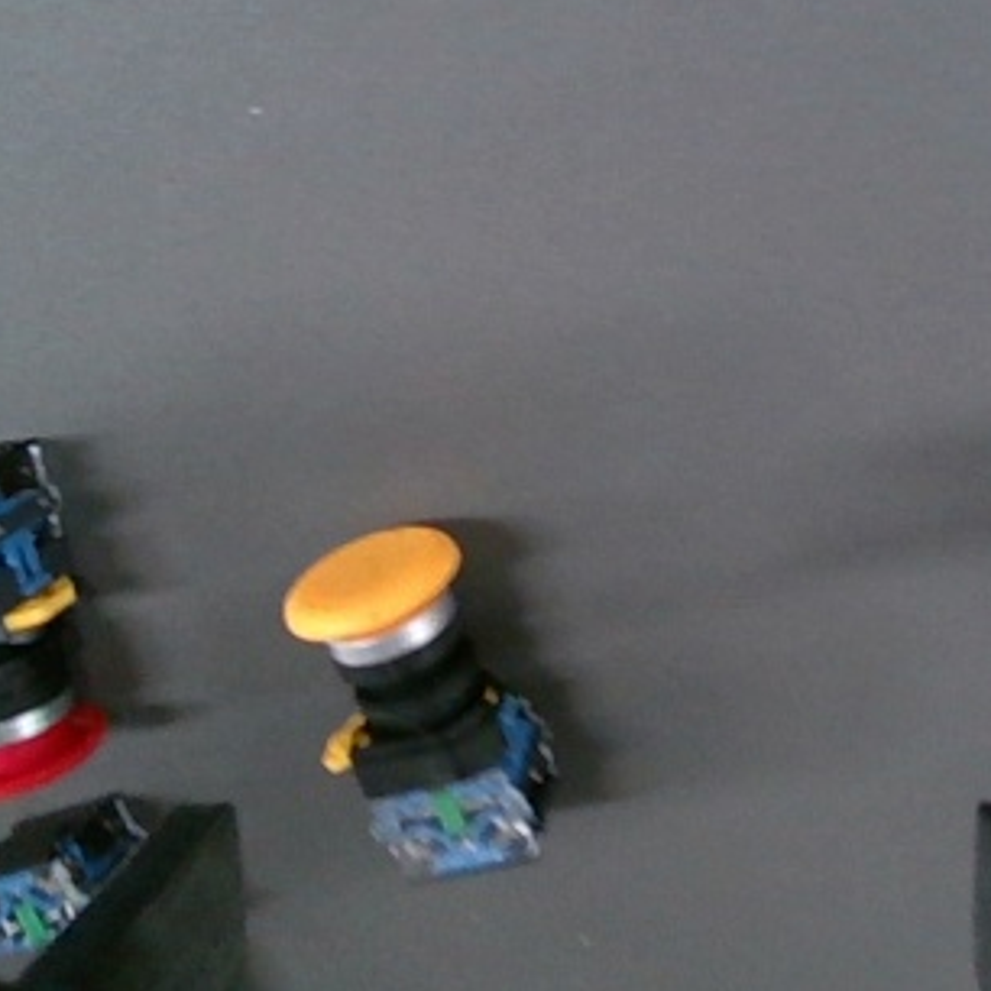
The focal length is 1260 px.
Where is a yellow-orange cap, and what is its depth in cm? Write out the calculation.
Position in the image: (387, 578)
Edges: (287, 619), (458, 551)
Apparent span = sqrt((458 - 287)^2 + (619 - 551)^2) = 184 px
Real span: about 3.9 cm
Depth = focal length * real span / apparent span = 1260 * 3.9 / 184 = 26.7 cm
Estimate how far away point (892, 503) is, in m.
0.276
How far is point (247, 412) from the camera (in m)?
0.284
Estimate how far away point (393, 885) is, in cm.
32.8
